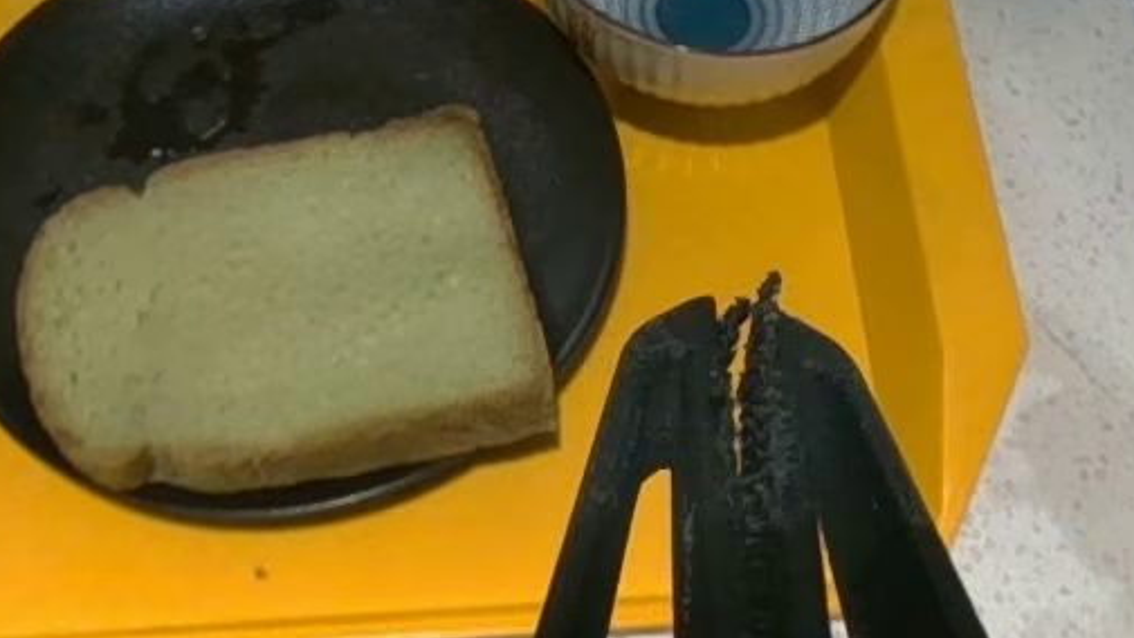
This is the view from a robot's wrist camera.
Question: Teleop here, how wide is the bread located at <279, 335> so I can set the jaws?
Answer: 5.2 in

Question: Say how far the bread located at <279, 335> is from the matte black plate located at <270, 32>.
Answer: 4.7 in

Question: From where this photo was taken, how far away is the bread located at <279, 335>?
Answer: 15.0 in

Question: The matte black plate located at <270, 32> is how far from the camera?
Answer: 17.6 in

